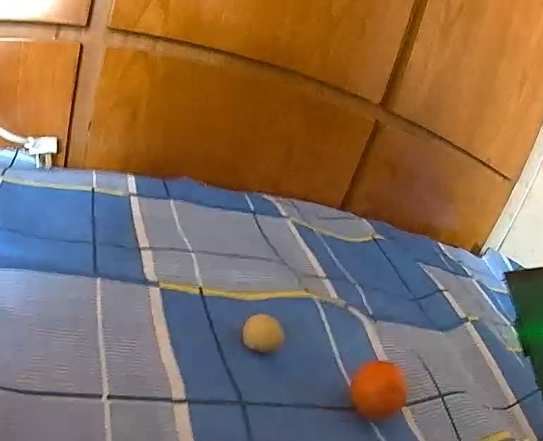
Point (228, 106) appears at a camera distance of 51 cm.
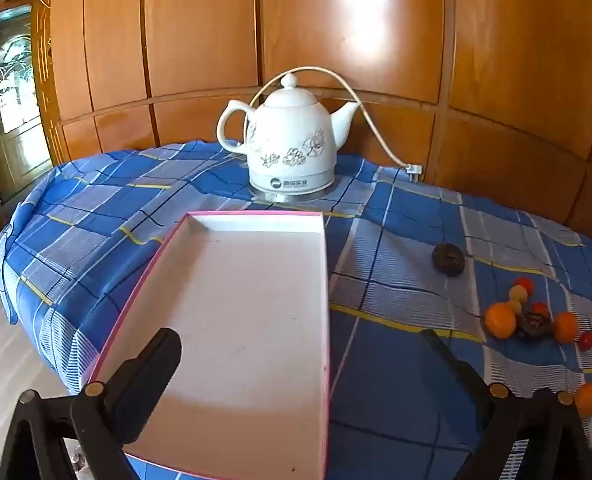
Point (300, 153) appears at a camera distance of 39 cm.
